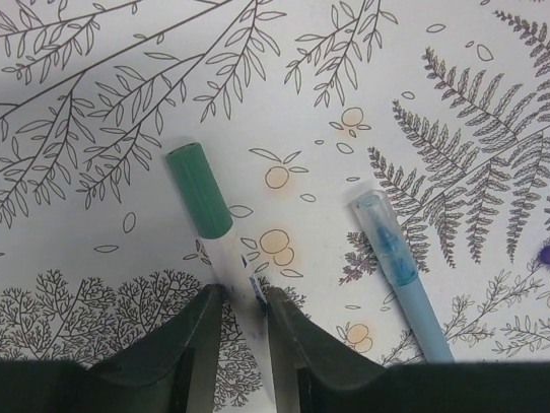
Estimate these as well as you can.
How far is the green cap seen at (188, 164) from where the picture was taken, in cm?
Around 12.8 cm.

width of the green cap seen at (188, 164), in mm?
Around 12 mm.

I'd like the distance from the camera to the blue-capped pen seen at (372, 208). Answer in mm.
Around 144 mm.

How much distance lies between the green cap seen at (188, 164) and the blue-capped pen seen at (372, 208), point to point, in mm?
Around 68 mm.

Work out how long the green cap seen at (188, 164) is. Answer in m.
Around 0.033 m.

